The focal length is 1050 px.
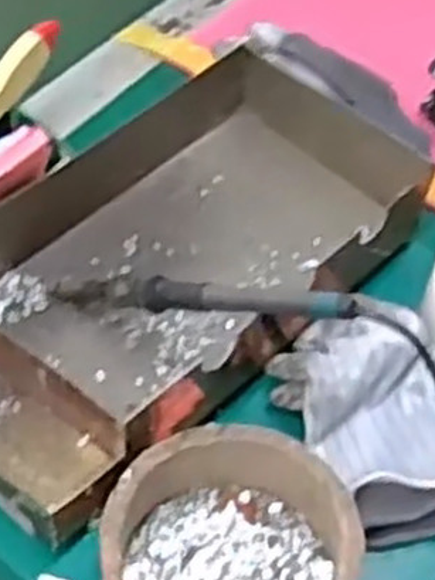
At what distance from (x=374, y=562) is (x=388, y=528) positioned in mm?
22

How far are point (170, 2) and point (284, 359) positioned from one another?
1.295 ft

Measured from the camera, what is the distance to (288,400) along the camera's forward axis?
601mm

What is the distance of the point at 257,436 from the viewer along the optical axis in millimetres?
542

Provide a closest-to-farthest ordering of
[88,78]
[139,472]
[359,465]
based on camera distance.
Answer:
[139,472]
[359,465]
[88,78]

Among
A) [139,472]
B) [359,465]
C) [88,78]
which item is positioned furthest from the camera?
[88,78]

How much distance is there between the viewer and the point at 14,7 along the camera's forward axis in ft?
3.04

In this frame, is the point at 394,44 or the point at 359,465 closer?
the point at 359,465

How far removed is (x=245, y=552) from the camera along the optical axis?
54.4 cm

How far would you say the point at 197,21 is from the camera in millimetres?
839

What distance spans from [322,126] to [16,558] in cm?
34.3

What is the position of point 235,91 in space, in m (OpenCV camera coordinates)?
(0.013, -0.138, 0.733)

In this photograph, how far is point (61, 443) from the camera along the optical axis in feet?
1.82

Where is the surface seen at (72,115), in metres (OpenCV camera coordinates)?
(-0.101, -0.122, 0.746)

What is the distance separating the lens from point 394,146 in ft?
2.21

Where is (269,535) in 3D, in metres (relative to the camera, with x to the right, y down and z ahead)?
(0.028, 0.130, 0.555)

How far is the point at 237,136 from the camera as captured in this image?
733 mm

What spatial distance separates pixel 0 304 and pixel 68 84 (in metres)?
0.22

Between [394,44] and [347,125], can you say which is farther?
[394,44]

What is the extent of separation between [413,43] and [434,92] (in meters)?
0.08

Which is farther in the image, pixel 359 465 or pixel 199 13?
pixel 199 13

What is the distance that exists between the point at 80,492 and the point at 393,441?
0.18 metres

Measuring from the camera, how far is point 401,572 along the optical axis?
55.3cm
